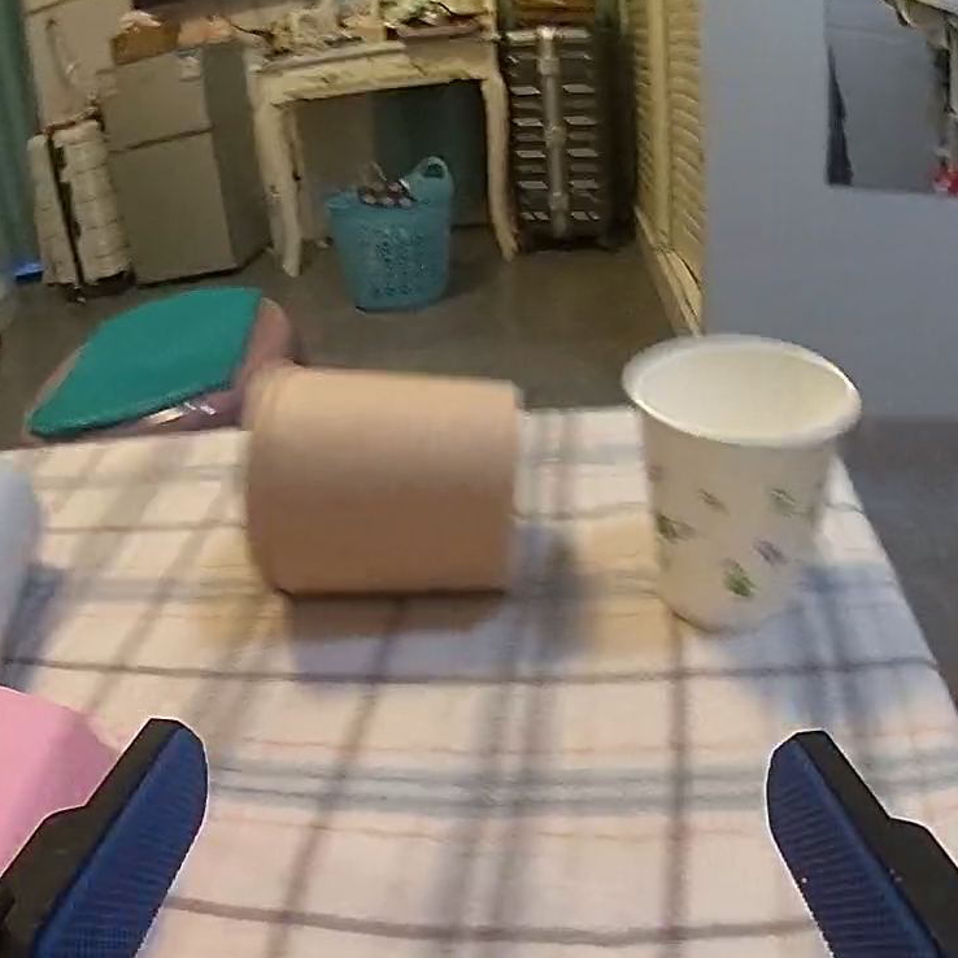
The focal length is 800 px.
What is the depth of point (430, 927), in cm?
18.6
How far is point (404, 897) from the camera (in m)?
0.19
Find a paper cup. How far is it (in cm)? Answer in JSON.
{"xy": [739, 487], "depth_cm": 22.7}
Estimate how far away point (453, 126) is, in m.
2.38
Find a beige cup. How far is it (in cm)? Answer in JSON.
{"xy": [382, 480], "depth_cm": 25.4}
